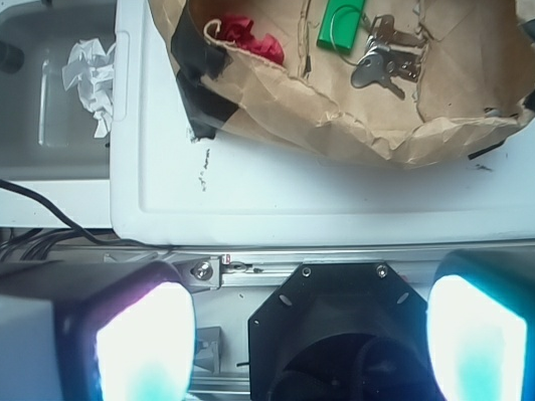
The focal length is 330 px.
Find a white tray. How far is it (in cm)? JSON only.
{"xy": [295, 190], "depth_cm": 28.4}
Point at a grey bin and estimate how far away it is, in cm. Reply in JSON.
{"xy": [52, 90], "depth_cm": 33.5}
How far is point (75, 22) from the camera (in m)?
0.324
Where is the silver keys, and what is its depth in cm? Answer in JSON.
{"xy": [380, 59], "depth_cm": 28.5}
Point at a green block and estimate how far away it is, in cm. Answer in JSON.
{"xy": [342, 13], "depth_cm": 27.6}
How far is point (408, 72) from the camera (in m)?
0.286
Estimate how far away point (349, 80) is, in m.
0.288
